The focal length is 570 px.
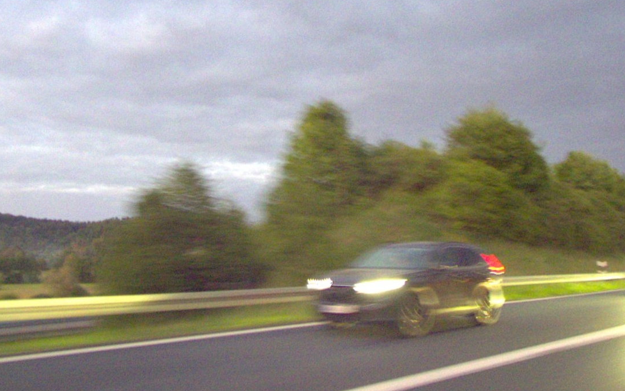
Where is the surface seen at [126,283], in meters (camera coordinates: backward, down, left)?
(-26.88, 4.13, 9.11)

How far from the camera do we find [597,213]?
44.0m

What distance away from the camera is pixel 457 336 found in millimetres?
9865

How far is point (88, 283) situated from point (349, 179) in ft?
58.7

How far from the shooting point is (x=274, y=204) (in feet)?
93.4

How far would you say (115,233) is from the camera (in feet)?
93.6

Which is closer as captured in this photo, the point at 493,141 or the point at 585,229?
the point at 493,141

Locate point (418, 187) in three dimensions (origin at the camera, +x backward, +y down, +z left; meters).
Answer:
(-37.52, -0.41, -6.59)

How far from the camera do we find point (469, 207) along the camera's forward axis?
111 feet

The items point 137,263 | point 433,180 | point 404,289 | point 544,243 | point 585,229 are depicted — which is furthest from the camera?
point 585,229

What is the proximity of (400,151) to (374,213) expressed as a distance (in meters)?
4.70

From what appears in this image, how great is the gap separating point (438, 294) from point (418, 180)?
27104mm

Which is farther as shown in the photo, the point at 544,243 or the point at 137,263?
the point at 544,243

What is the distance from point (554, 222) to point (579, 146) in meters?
22.0

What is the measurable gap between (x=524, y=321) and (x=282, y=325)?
517 centimetres

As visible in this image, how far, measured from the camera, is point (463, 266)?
11372mm

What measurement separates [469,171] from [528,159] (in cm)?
764

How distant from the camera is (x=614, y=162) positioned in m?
64.7

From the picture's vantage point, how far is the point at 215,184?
3157cm

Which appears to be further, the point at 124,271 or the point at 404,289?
the point at 124,271

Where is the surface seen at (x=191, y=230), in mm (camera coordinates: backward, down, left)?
(-30015, 1794, 6517)

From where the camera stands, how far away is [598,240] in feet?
155

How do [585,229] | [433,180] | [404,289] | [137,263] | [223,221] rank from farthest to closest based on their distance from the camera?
[585,229] > [433,180] > [223,221] > [137,263] > [404,289]
